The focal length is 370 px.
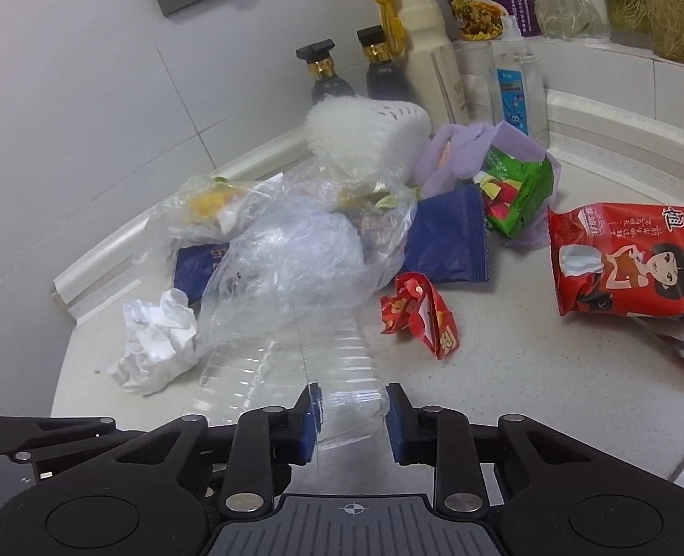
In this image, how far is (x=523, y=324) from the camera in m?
0.182

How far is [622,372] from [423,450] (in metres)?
0.123

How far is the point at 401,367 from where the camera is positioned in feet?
0.617

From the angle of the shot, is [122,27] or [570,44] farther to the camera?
[122,27]

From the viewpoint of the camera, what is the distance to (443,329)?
7.07 inches

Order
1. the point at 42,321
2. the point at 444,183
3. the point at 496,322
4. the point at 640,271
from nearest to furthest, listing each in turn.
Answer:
the point at 640,271, the point at 496,322, the point at 444,183, the point at 42,321

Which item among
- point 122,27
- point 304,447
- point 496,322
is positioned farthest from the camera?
point 122,27

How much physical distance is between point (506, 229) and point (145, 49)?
0.384 meters

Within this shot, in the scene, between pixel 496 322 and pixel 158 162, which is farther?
pixel 158 162

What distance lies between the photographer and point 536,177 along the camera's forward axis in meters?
0.196

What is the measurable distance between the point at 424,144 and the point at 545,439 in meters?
0.271

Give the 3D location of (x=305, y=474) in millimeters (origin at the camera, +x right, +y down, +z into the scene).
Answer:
(-18, 91, 158)

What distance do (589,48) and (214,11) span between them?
1.198 feet

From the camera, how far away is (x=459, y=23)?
1.157 feet

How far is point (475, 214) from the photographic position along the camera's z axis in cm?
20.5

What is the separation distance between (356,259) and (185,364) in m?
0.130

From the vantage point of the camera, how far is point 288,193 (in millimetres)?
243

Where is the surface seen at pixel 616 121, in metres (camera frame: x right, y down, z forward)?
(0.228, -0.138, 0.233)

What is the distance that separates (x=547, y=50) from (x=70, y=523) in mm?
415

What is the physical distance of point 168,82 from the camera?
0.330 meters

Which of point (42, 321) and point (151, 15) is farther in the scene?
point (42, 321)

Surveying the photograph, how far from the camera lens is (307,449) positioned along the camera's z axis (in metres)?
0.088

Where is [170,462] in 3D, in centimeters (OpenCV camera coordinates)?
(-3.5, 3.6, 6.3)
